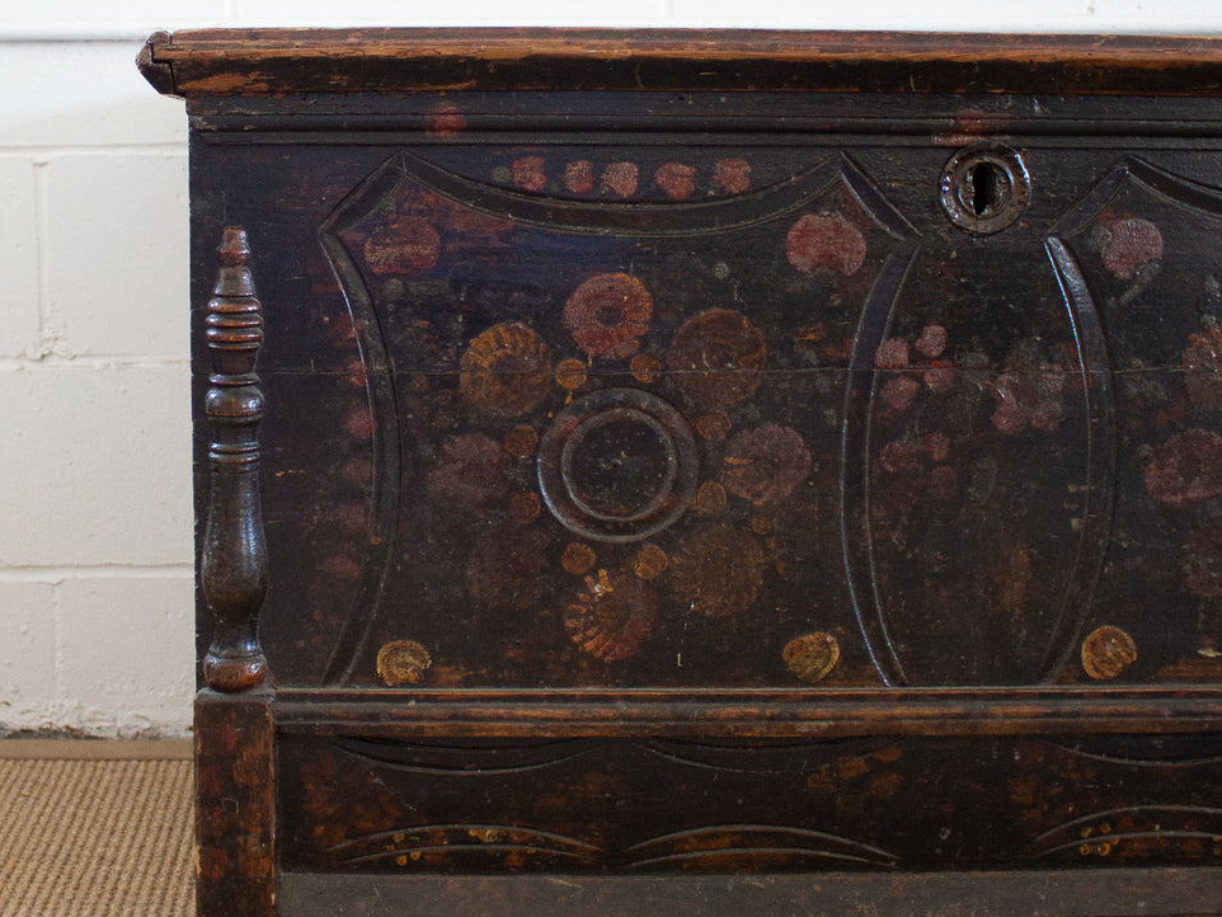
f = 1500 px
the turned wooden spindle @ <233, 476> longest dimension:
33.4 centimeters
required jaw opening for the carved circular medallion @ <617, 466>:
11.9 centimeters
